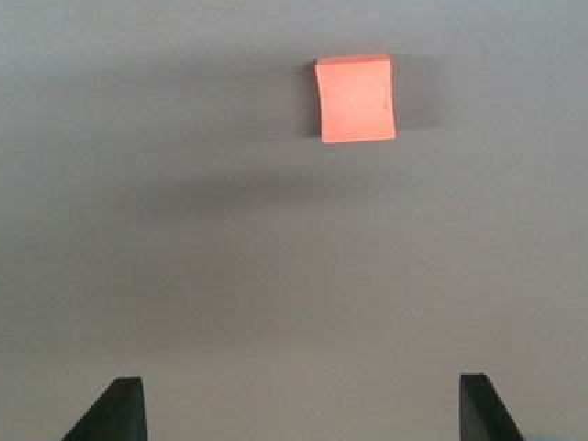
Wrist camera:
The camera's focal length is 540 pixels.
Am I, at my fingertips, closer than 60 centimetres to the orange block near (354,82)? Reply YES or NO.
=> YES.
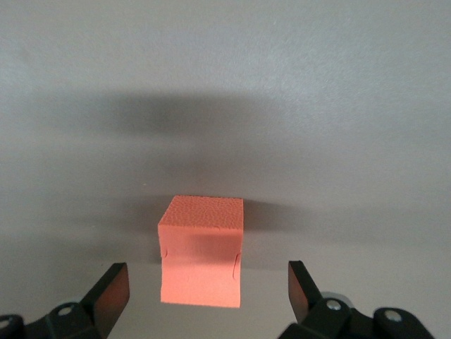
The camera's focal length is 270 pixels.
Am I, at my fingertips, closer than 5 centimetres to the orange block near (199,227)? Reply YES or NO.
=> YES.
